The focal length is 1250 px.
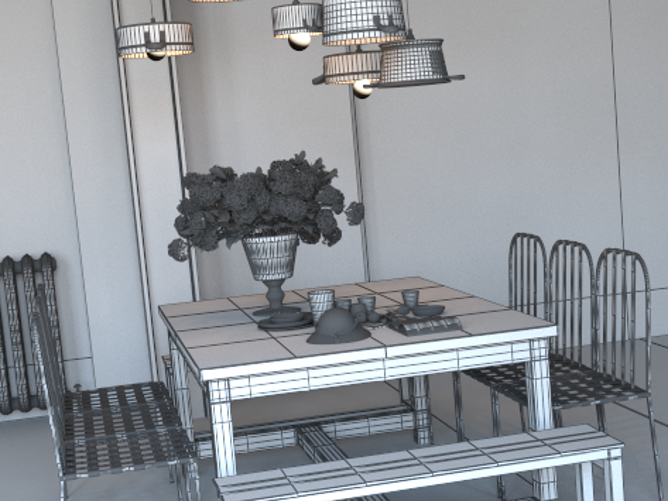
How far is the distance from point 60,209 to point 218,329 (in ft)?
9.18

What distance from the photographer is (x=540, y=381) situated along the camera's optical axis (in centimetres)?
432

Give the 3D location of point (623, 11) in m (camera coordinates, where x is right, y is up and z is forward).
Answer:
(1.86, 1.53, 8.00)

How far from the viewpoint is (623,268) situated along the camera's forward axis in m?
4.69

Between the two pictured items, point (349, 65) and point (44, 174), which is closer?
point (349, 65)

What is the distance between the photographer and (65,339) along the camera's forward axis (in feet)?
24.3

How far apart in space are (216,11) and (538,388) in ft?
12.3

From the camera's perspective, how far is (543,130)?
794cm

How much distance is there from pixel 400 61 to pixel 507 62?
316 centimetres

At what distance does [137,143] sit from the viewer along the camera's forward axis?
681 centimetres

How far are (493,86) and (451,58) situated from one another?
33 centimetres

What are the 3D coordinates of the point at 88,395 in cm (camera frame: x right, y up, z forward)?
(-106, -63, 547)

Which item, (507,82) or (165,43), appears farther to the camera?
(507,82)

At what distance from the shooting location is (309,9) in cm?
493

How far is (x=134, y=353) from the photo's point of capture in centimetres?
733

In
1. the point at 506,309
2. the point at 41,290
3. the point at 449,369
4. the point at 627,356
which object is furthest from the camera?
the point at 627,356

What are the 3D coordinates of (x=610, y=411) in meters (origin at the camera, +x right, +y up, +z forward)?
(1.40, -0.81, 6.26)

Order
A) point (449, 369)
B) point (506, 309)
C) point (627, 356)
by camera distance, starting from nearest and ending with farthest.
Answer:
1. point (449, 369)
2. point (506, 309)
3. point (627, 356)

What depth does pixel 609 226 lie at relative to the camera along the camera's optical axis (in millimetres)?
8083

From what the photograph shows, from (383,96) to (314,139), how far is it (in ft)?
1.84

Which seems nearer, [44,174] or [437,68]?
[437,68]

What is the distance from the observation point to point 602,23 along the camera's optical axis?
797 centimetres

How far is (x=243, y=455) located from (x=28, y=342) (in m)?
1.93
